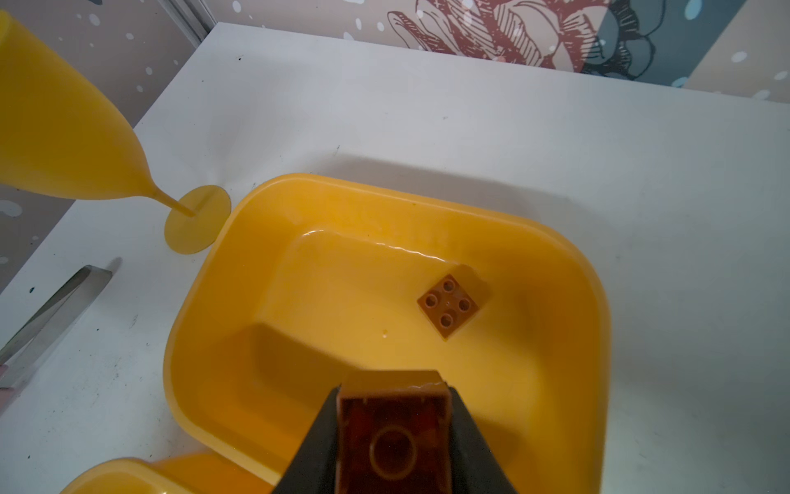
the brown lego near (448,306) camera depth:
8 in
